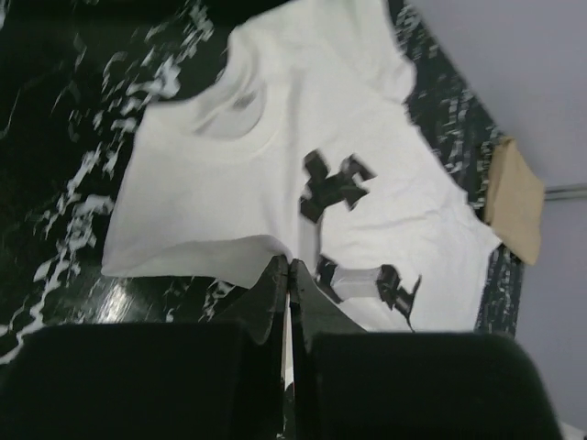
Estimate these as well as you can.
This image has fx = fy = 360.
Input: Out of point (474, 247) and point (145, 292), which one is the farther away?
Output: point (474, 247)
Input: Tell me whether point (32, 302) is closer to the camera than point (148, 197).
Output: yes
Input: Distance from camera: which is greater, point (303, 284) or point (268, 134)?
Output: point (268, 134)
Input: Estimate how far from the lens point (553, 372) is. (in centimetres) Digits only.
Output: 75.5
